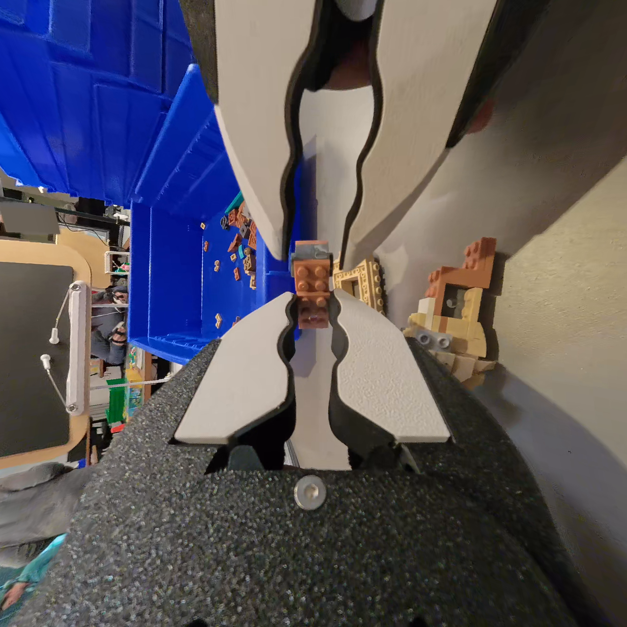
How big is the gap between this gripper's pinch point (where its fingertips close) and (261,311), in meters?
0.041

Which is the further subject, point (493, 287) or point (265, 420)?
point (493, 287)

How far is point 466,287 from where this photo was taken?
132mm

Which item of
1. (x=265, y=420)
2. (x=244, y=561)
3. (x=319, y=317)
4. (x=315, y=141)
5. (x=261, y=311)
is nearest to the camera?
(x=244, y=561)

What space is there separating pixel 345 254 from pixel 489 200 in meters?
0.091

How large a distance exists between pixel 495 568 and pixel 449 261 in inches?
5.51

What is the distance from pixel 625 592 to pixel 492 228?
0.157 metres

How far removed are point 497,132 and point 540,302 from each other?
0.090 m

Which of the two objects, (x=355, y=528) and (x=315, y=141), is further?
(x=315, y=141)

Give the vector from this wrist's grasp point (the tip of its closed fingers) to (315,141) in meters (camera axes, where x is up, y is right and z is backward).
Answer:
(0.147, 0.003, -0.096)

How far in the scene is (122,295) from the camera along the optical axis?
5.917 ft

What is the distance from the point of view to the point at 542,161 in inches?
4.80

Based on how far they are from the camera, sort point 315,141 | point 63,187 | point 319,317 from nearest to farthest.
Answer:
point 319,317 → point 315,141 → point 63,187

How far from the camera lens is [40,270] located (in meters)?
0.421

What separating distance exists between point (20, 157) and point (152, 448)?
0.476 metres

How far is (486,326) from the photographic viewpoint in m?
0.137

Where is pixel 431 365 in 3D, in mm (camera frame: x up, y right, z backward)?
(-16, 37, -83)

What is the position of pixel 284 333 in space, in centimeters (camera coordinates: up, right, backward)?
(-0.7, -1.1, -9.8)

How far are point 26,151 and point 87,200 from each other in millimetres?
3026

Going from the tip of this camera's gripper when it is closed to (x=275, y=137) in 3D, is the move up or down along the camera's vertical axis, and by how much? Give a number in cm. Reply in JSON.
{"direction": "up", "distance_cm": 4.6}

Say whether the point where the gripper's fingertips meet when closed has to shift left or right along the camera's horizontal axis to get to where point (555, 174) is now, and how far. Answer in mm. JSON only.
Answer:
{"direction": "right", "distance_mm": 110}

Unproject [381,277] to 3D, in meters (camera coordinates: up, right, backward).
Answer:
(0.025, 0.048, -0.186)

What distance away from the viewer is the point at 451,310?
0.135 metres

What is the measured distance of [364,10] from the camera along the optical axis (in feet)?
0.293

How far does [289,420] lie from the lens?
0.074 m

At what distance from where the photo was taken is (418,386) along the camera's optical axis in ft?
0.249

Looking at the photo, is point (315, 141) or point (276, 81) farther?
point (315, 141)
